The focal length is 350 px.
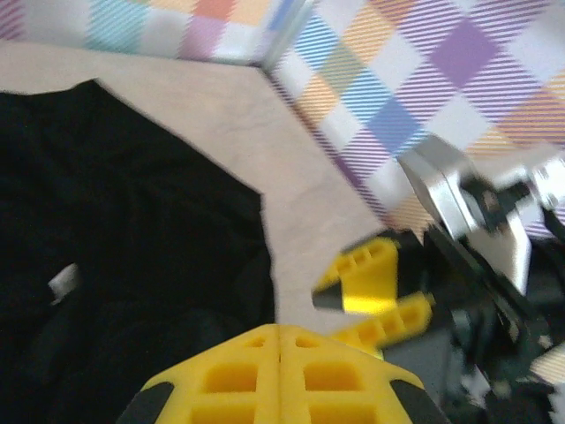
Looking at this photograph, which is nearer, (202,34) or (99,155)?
(99,155)

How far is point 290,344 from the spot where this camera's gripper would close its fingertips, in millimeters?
16

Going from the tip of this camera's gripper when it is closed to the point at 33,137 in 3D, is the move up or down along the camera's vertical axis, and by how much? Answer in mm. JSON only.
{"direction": "up", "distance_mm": 112}

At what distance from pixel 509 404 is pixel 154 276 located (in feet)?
1.359

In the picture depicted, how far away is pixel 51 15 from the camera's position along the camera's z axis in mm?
485

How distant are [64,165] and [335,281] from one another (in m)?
0.311

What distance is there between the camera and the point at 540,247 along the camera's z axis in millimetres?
198

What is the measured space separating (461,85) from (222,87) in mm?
447

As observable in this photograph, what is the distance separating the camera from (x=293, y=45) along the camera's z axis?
81.9 centimetres

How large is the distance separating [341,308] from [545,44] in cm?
58.5

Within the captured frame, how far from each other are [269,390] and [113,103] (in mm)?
517

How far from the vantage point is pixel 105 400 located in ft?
0.804

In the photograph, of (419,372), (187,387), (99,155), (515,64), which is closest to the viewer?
(187,387)

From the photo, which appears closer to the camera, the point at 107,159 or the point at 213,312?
the point at 213,312

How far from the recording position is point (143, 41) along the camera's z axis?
0.607 m

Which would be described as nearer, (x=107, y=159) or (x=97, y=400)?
(x=97, y=400)

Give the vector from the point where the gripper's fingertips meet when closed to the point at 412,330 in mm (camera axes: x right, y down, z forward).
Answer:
(65, 22, 76)

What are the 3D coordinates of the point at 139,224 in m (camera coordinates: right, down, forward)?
(-0.152, 0.013, 0.379)

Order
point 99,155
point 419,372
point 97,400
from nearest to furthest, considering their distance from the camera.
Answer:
point 419,372 → point 97,400 → point 99,155

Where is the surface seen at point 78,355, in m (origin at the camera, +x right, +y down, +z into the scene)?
(-0.153, 0.109, 0.263)

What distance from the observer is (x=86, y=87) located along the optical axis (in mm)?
470

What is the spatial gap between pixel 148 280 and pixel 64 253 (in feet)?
0.262

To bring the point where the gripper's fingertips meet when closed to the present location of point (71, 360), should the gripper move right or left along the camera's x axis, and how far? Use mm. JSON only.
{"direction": "left", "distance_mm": 158}

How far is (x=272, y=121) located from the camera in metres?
0.712

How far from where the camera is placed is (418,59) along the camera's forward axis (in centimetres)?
65.7

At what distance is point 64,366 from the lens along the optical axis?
0.852 ft

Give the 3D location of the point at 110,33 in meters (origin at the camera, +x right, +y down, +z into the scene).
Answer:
(-0.271, -0.292, 0.557)
